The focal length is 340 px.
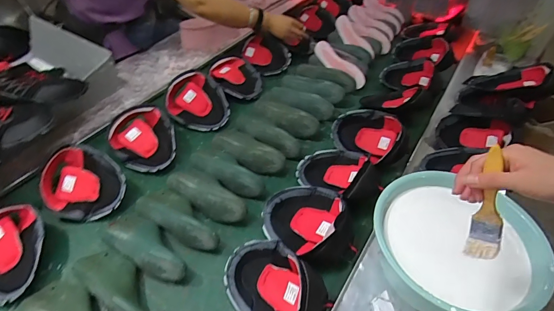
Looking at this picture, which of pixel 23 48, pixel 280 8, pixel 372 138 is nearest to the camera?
pixel 372 138

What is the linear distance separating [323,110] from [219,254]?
21.56 inches

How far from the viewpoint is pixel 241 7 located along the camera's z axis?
3.417ft

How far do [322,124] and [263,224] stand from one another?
0.39 meters

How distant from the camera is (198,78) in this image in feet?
3.31

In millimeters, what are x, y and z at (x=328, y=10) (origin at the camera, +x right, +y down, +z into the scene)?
(218, -609, 1424)

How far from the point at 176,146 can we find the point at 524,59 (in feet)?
4.36

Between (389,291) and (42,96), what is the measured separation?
896 millimetres

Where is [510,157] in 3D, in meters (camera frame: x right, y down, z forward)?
(0.278, 0.003, 0.402)

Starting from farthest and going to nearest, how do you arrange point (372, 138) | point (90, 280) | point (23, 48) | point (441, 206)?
point (23, 48) > point (372, 138) > point (441, 206) > point (90, 280)

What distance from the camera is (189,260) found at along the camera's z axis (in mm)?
713

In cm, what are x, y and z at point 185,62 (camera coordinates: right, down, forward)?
(-33.1, -33.7, 122.3)

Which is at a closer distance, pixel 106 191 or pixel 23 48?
pixel 106 191

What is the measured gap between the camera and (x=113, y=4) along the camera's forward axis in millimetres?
1057

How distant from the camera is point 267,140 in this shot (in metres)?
0.95

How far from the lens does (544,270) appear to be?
1.894ft

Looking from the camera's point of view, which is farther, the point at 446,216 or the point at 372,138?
the point at 372,138

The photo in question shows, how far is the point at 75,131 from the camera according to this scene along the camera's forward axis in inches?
37.66

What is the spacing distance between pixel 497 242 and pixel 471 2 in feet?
3.86

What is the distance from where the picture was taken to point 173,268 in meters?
0.66

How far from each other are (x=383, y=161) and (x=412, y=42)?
26.21 inches

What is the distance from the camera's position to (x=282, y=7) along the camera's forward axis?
1604mm

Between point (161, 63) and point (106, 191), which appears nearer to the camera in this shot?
point (106, 191)
